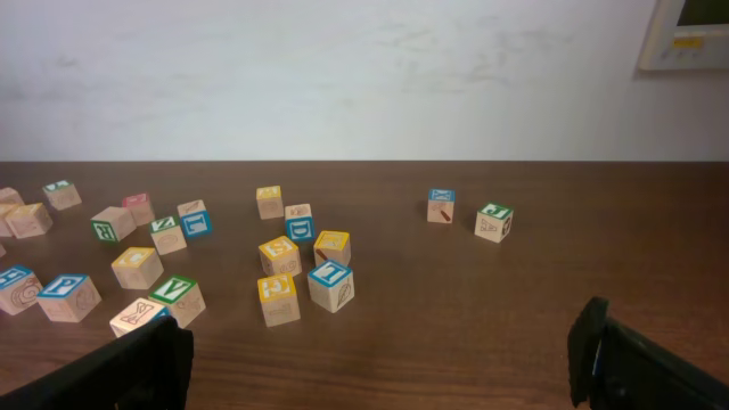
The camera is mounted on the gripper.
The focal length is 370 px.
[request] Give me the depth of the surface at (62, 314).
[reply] 0.329 m
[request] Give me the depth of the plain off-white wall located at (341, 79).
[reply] 0.570 m
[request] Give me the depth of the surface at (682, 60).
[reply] 0.508 m
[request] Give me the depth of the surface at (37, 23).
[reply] 0.567 m
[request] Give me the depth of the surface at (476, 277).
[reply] 0.364 m
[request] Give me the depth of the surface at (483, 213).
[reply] 0.412 m
